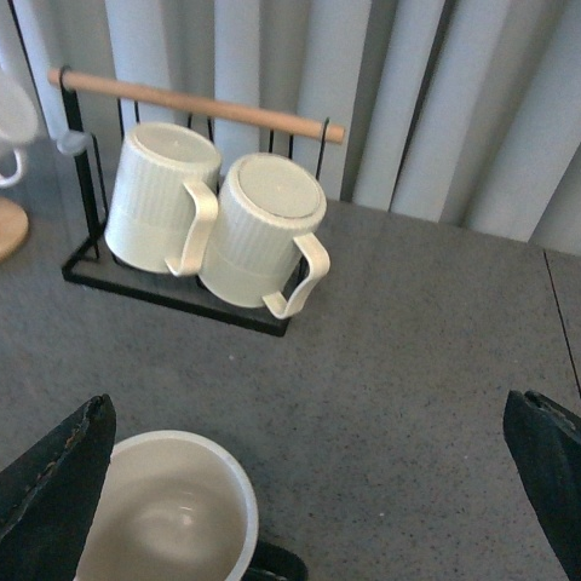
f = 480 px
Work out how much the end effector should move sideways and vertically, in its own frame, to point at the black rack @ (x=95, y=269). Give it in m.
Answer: The alignment correction needed for the black rack @ (x=95, y=269) in the gripper's frame is 0.177 m left and 0.157 m down.
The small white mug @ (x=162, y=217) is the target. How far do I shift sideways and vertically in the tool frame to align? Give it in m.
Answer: The alignment correction needed for the small white mug @ (x=162, y=217) in the end effector's frame is 0.082 m left and 0.066 m down.
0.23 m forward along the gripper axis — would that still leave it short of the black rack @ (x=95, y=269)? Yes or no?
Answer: Yes
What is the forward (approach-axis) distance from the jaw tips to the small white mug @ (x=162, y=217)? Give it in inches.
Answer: That'd be 11.1 in.
